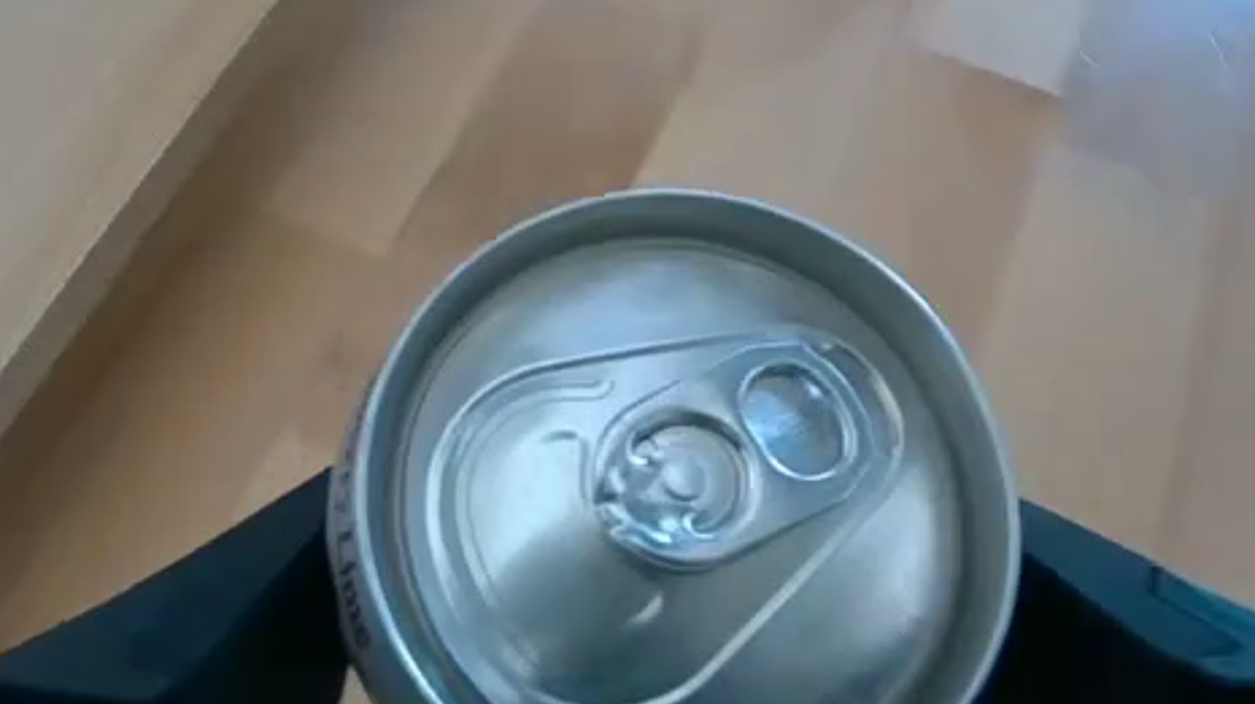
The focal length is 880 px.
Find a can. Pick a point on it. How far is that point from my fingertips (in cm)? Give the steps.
Where the fingertips would meet: pixel (607, 498), depth ≈ 11.0 cm
Can: pixel (676, 538), depth ≈ 7.2 cm
Ahead = object depth - fingertip depth = 7.2 - 11.0 = -3.8 cm
Right of the fingertips ≈ 0.2 cm
Down from the fingertips ≈ -0.3 cm
Distance = √(ahead² + right² + down²) = √((-3.8)² + 0.2² + (-0.3)²) = 3.8 cm
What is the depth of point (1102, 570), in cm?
7.3
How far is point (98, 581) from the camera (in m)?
0.19
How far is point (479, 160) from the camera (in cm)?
22.8
